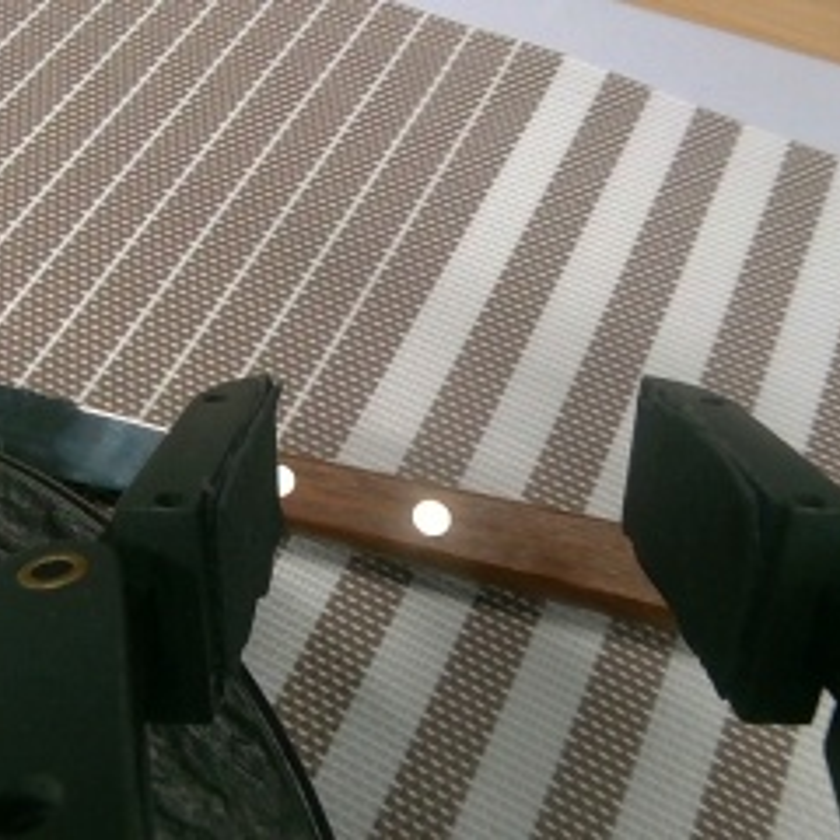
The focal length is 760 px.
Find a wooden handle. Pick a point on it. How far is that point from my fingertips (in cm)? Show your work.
Where the fingertips would meet: pixel (453, 464), depth ~ 11.2 cm
Wooden handle: pixel (547, 551), depth ~ 12.8 cm
Ahead = object depth - fingertip depth = 12.8 - 11.2 = 1.6 cm
Right of the fingertips ~ 1.7 cm
Down from the fingertips ~ 1.6 cm
Total distance = sqrt(ahead**2 + right**2 + down**2) = sqrt(1.6**2 + 1.7**2 + 1.6**2) = 2.8 cm
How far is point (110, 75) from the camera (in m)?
0.183
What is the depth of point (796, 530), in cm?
7.0
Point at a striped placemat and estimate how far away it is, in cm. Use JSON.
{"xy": [124, 201], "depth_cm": 16.7}
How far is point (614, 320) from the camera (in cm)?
15.7
